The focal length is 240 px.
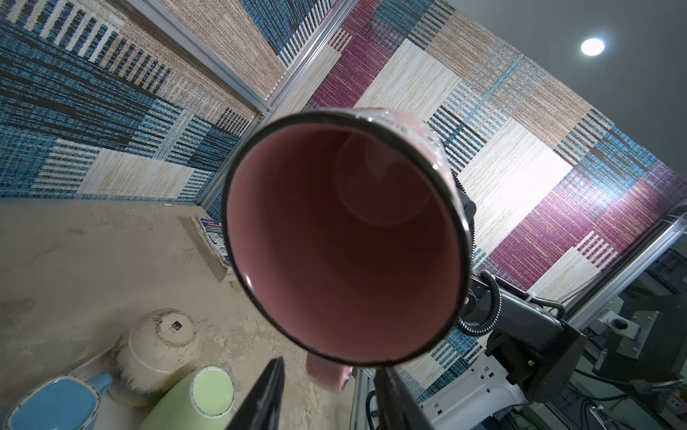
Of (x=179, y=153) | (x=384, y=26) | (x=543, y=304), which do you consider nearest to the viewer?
(x=543, y=304)

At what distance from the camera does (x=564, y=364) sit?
1.147 feet

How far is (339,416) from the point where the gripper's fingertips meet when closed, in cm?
59.9

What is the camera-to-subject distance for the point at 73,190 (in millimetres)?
500

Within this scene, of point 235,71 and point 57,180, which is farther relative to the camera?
point 235,71

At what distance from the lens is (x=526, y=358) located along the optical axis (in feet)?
1.222

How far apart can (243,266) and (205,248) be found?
0.628m

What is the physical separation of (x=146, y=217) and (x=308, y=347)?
2.218ft

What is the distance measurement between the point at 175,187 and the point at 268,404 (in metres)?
0.802

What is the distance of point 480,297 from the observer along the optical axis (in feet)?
0.985

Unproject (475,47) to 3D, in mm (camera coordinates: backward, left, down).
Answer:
(-667, -408, -417)

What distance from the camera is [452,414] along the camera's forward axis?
39.2 cm

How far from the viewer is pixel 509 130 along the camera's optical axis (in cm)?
65.2

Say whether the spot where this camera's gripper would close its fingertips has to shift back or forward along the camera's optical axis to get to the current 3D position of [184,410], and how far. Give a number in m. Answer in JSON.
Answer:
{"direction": "forward", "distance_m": 0.172}

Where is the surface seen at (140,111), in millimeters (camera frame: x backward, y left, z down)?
(-507, 398, -189)

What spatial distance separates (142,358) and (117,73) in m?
0.449

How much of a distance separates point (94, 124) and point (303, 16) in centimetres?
56.0

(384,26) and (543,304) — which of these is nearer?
(543,304)

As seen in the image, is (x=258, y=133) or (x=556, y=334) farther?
(x=556, y=334)

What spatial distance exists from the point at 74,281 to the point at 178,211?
34.1cm

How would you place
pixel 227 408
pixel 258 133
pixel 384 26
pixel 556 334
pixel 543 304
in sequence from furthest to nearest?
pixel 384 26, pixel 543 304, pixel 556 334, pixel 227 408, pixel 258 133

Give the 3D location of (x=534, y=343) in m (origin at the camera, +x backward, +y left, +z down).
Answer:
(-0.355, -0.303, 0.188)

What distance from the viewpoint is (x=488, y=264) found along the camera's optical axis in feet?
2.209

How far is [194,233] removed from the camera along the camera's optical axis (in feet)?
2.125

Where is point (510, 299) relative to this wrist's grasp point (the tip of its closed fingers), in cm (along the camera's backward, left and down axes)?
(-23.3, -24.8, 6.6)

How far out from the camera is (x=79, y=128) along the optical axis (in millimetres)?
441

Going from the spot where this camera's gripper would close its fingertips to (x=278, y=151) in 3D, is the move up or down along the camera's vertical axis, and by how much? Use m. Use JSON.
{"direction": "up", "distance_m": 0.070}
